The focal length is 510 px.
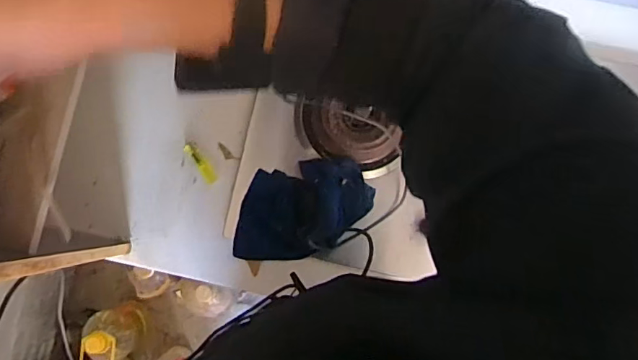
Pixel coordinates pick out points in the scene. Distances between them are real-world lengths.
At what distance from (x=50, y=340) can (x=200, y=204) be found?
938mm

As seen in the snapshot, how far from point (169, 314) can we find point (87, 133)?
0.954 metres

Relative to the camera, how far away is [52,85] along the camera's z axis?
1.626 ft

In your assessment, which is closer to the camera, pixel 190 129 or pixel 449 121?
pixel 449 121

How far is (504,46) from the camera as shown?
11.86 inches

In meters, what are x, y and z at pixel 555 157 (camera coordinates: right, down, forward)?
(0.122, -0.012, 0.277)

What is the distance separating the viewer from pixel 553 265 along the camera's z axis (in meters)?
0.280

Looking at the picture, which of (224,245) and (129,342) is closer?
(224,245)

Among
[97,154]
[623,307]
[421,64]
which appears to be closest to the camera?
[623,307]

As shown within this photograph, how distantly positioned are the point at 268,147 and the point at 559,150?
0.895m

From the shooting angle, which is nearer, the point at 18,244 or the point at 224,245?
the point at 18,244

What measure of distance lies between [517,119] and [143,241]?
67.7 cm

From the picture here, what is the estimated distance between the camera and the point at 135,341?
5.129 ft

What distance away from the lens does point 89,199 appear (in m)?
0.830

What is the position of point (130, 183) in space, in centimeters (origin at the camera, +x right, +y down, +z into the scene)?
(-31.8, 0.5, 83.2)

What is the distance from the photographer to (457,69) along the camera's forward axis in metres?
0.311

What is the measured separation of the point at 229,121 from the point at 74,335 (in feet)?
3.381

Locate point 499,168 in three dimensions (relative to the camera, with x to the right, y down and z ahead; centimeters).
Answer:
(10.0, -0.6, 29.4)

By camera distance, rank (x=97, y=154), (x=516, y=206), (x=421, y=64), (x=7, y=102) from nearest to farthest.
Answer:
(x=516, y=206) → (x=421, y=64) → (x=7, y=102) → (x=97, y=154)

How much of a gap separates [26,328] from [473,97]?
1397 mm

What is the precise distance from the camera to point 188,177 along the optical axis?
843mm

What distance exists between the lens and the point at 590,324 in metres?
0.270

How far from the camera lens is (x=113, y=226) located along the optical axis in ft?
2.791
